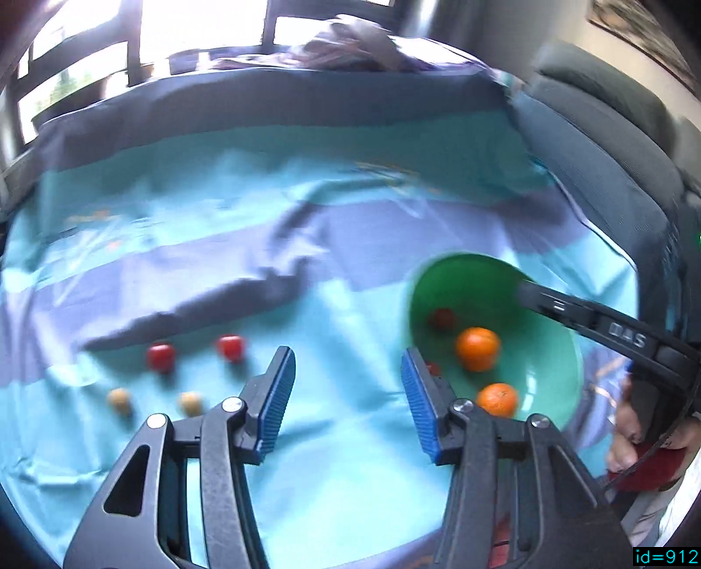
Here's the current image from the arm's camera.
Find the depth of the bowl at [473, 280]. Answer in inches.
11.2 inches
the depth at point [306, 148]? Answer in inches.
19.0 inches
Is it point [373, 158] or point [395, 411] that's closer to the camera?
point [395, 411]
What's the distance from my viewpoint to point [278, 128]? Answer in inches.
18.0 inches
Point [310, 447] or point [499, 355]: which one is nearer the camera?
point [310, 447]
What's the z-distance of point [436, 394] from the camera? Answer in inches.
3.2 inches
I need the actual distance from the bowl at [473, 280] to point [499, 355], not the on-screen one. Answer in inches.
3.7 inches
